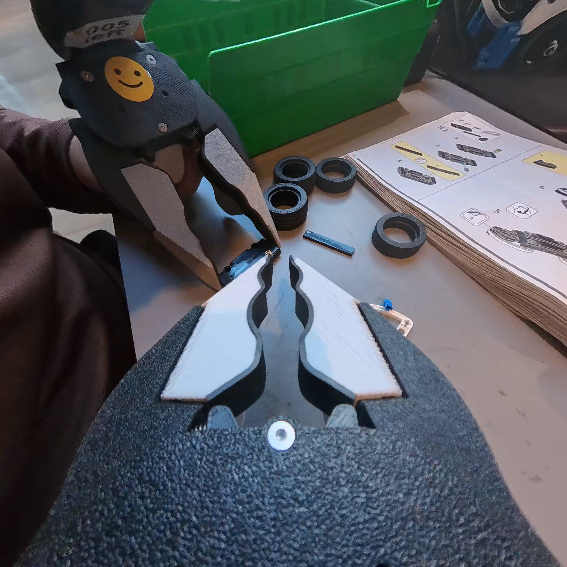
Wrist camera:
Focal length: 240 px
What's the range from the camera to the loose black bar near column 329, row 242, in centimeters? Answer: ~21.5 centimeters
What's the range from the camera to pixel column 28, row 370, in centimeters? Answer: ~15.6 centimeters
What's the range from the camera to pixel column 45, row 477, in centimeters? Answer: ~16.0 centimeters
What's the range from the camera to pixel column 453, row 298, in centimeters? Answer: ~18.5 centimeters
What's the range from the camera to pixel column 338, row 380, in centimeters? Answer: ~6.8 centimeters
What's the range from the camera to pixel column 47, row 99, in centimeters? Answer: ~195.5 centimeters
